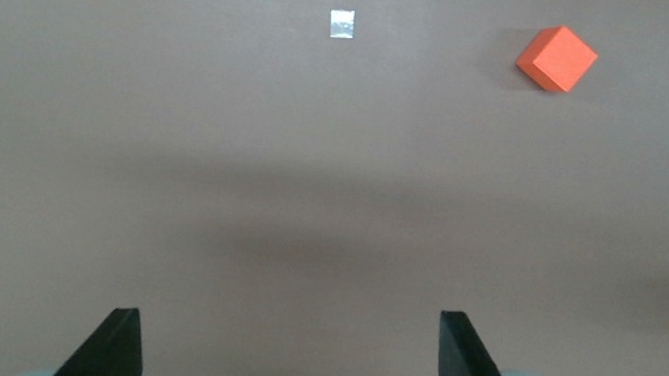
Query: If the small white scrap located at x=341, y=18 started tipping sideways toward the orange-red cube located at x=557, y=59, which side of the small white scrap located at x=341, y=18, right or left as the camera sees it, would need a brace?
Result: Right
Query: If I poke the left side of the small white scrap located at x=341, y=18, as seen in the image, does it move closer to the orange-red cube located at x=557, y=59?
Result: Yes
